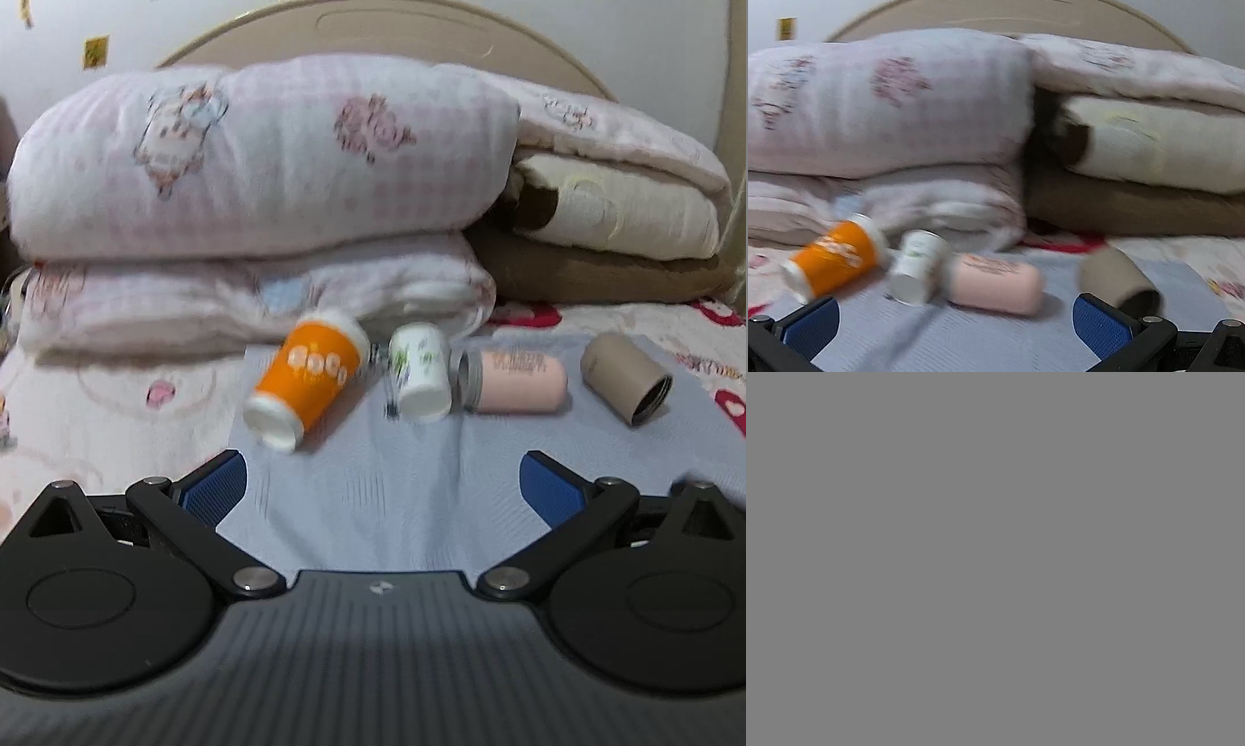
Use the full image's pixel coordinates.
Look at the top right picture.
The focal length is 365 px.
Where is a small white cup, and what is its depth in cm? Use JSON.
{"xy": [917, 267], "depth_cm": 43.4}
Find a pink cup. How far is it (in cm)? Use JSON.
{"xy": [995, 284], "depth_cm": 40.6}
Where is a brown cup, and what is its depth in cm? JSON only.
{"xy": [1117, 278], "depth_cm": 36.7}
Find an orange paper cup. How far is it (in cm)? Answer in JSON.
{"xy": [836, 261], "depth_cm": 45.4}
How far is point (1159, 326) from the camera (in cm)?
8.4
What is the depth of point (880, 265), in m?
0.53
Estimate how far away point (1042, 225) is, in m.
0.68
